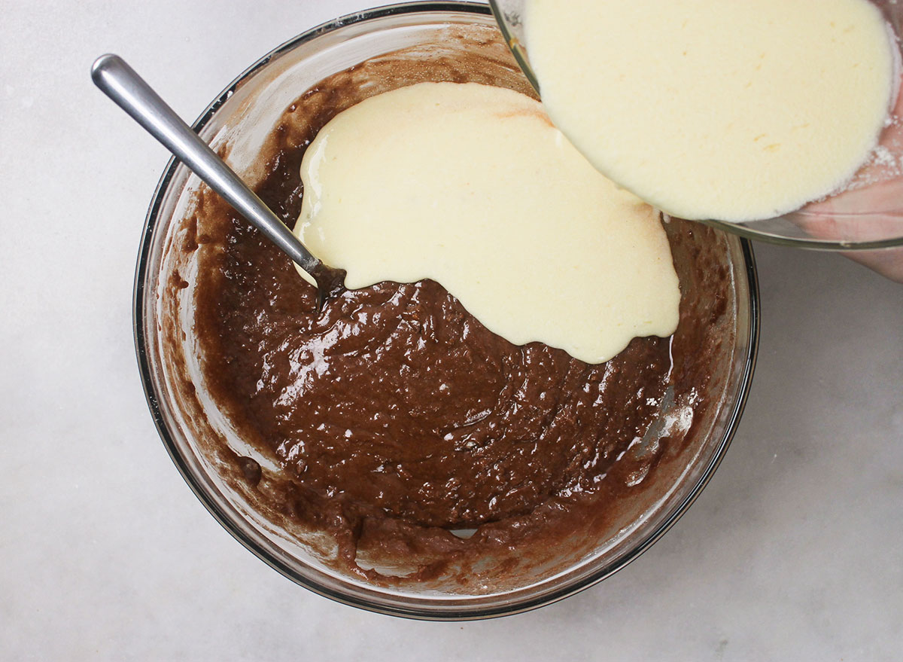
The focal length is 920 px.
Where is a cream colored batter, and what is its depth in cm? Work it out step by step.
Location: (487, 218)
Opposite edges: (314, 139), (677, 302)
Apparent size = sqrt((677 - 314)^2 + (302 - 139)^2) = 398 px
Real size ≈ 15.8 cm
Depth = focal length * real size / apparent size = 920 * 15.8 / 398 = 36.5 cm
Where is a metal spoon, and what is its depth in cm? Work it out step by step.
Location: (207, 166)
Opposite edges: (96, 59), (339, 293)
Apparent size = sqrt((339 - 96)^2 + (293 - 59)^2) = 337 px
Real size ≈ 11.4 cm
Depth = focal length * real size / apparent size = 920 * 11.4 / 337 = 31.1 cm
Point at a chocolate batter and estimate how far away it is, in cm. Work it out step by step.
Location: (425, 383)
Opposite edges: (177, 279), (646, 478)
Apparent size = sqrt((646 - 177)^2 + (478 - 279)^2) = 509 px
Real size ≈ 20.8 cm
Depth = focal length * real size / apparent size = 920 * 20.8 / 509 = 37.6 cm
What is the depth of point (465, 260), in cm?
36.6
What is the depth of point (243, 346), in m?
0.378
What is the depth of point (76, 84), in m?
0.385
